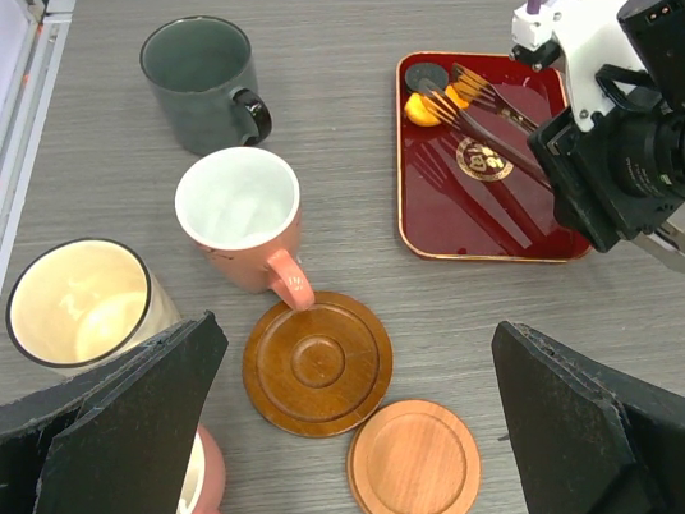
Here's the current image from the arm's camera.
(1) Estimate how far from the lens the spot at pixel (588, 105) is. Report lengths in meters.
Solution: ~0.291 meters
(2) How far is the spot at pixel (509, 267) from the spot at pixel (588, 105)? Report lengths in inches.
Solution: ~6.5 inches
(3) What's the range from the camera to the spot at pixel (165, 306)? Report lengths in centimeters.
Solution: ~34.8 centimeters
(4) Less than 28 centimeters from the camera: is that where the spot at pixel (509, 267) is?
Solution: No
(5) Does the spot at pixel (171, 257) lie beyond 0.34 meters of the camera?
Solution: Yes
